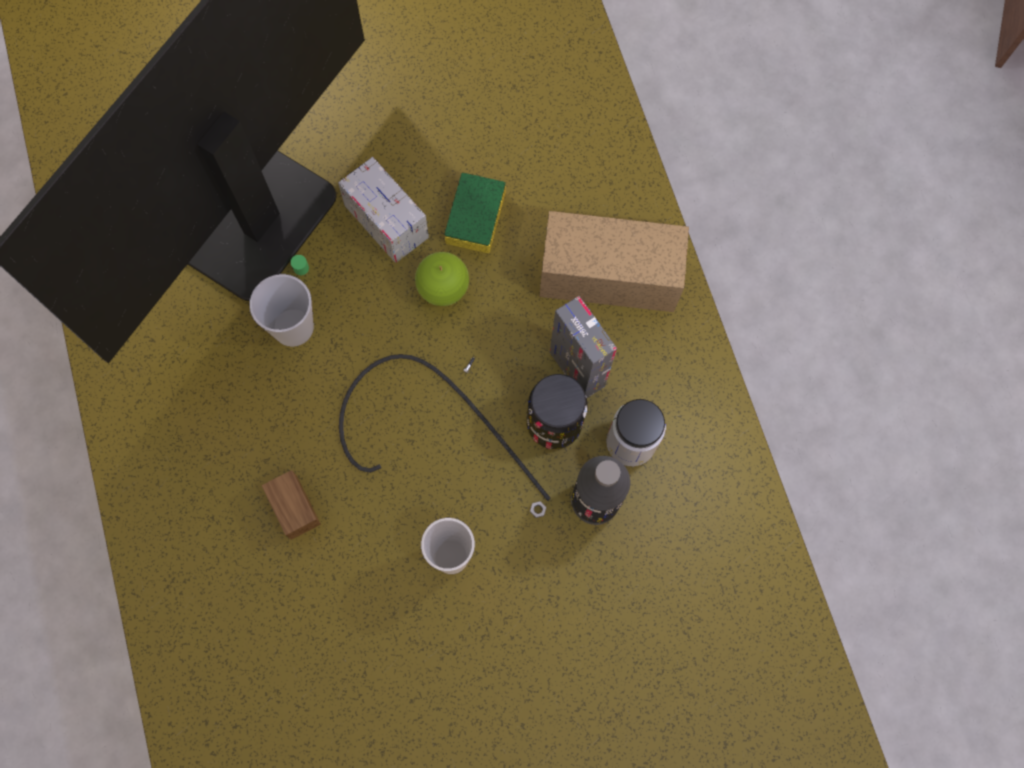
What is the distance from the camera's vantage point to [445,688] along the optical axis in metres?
1.499

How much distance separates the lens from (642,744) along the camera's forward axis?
4.862ft

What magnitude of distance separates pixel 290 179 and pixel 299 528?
530 millimetres

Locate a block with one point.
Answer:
(291, 505)

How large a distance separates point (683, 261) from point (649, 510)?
0.347m

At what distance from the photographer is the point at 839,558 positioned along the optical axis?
2212mm

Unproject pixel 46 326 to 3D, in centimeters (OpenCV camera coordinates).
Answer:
(-95.2, -11.8, 232.8)

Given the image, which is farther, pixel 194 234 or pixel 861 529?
pixel 861 529

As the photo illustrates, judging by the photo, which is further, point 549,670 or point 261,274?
point 261,274

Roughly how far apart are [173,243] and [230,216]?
18.9cm

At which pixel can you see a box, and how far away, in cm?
(614, 261), 156.9 cm

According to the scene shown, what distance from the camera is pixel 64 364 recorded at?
230.6 centimetres

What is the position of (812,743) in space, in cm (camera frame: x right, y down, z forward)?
(39.2, 46.9, 148.5)

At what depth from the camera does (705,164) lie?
2449mm

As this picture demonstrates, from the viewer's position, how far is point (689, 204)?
7.945 feet

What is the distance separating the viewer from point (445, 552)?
154.6 centimetres

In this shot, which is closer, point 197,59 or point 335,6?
point 197,59

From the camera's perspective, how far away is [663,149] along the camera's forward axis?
2458mm

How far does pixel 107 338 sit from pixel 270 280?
0.740 feet
